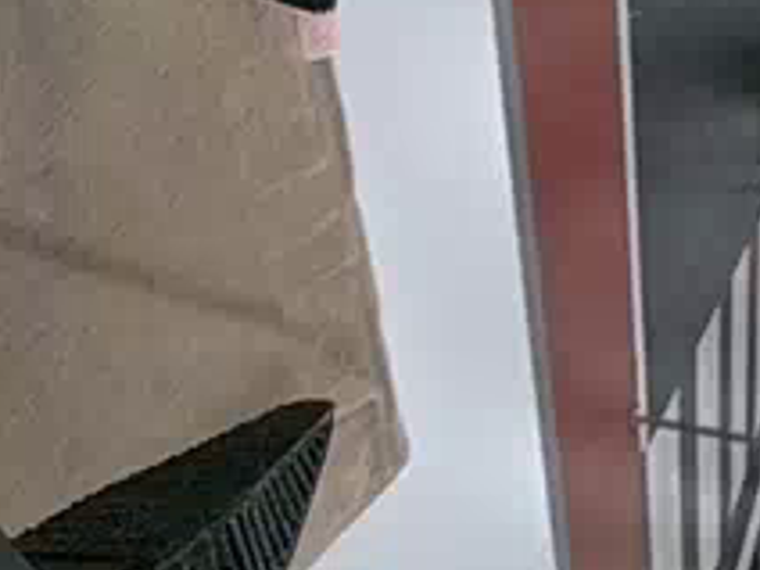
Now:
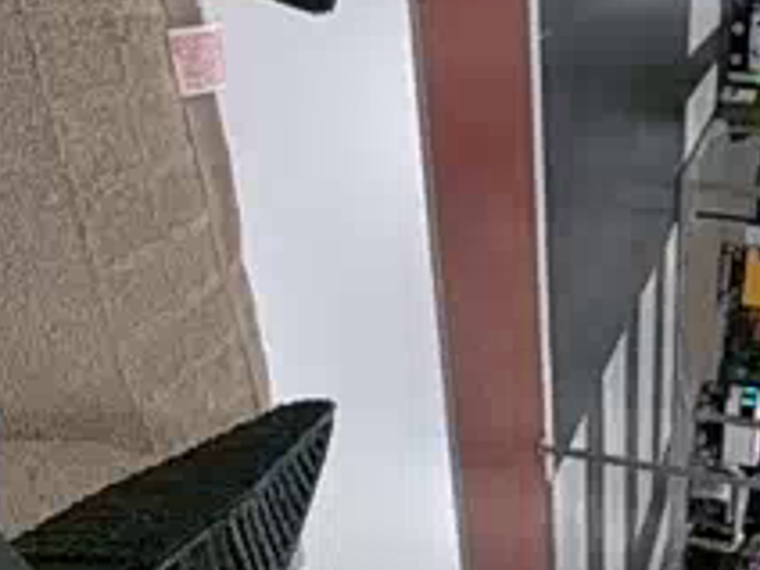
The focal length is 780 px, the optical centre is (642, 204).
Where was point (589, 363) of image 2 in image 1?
[683, 335]
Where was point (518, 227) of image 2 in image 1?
[610, 204]
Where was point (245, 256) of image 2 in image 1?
[358, 203]
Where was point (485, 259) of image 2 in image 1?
[579, 236]
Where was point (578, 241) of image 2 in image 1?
[670, 219]
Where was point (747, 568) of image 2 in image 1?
out of view
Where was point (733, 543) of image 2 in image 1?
out of view
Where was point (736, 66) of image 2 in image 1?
out of view
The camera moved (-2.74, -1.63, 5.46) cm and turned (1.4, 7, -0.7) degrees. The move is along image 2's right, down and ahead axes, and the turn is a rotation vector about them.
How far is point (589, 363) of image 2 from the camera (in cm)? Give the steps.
Match in image 1: (683, 335)
Lens distortion: small
Corrected for the turn = (683, 335) rotated by (-1.4, -7, 0.7) degrees = (586, 355)
Shift in y = 355 − 363 = -8 px, too small to triangulate
Depth ≈ 428.3 cm
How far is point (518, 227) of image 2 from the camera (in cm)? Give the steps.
Match in image 1: (610, 204)
Lens distortion: small
Corrected for the turn = (610, 204) rotated by (-1.4, -7, 0.7) degrees = (513, 222)
Shift in x = 513 − 518 = -5 px, too small to triangulate
Depth ≈ 316.0 cm
